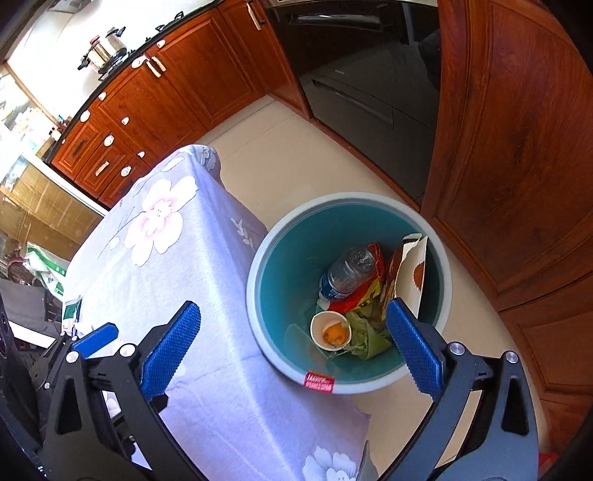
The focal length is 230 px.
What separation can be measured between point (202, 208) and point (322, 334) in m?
0.292

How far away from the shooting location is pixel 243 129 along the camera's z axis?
1189 mm

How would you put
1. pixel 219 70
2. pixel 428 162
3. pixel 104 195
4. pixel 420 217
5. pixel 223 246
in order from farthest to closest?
pixel 104 195
pixel 219 70
pixel 428 162
pixel 223 246
pixel 420 217

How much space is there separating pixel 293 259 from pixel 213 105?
1161mm

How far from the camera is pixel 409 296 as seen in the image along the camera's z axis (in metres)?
0.217

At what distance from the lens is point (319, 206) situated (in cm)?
28.7

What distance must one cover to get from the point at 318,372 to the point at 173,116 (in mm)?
1320

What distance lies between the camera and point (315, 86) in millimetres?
639

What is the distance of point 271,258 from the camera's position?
0.956 feet

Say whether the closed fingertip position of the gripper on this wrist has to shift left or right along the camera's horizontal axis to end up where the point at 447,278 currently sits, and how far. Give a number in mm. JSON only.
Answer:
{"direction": "right", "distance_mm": 160}

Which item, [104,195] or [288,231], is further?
[104,195]

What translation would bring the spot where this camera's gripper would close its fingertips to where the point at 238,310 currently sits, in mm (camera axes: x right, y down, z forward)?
(-61, 43, 106)

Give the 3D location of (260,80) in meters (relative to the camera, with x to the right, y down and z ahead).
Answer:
(-0.180, -0.881, 1.039)

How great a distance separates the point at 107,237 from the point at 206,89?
100.9 cm

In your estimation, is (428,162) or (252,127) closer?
(428,162)

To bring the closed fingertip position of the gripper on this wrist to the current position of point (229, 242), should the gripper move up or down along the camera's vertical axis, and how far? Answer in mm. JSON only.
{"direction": "up", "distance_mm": 29}

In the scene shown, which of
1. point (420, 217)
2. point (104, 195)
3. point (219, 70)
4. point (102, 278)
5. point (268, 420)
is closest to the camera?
point (268, 420)

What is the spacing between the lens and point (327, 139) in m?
0.926

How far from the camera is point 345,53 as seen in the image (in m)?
0.375

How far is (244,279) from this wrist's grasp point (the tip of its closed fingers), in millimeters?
180

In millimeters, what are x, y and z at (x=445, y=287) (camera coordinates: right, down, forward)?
(157, 51, 193)

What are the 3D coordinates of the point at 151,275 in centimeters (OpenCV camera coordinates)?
(-19.3, 5.1, 26.6)

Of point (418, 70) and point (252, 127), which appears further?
point (252, 127)

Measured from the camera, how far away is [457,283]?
1.730 ft

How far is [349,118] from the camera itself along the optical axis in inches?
23.96

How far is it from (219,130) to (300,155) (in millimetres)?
616

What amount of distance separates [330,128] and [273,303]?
75.2 centimetres
